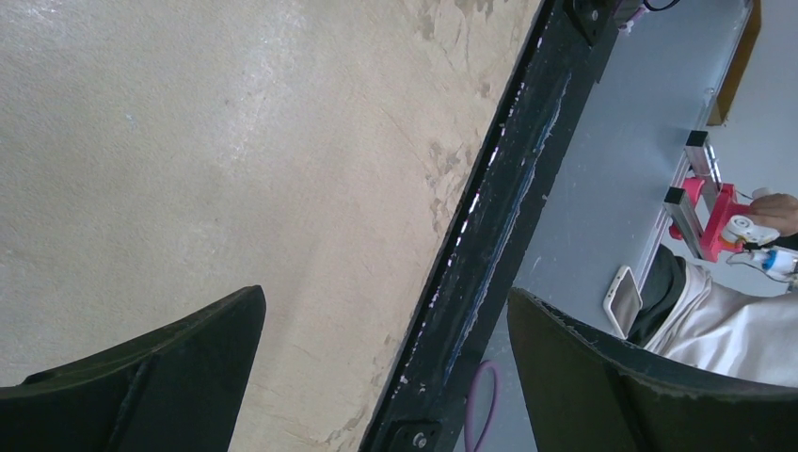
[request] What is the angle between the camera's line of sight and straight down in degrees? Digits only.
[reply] 44
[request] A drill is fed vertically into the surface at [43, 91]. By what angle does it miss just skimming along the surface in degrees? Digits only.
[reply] 90
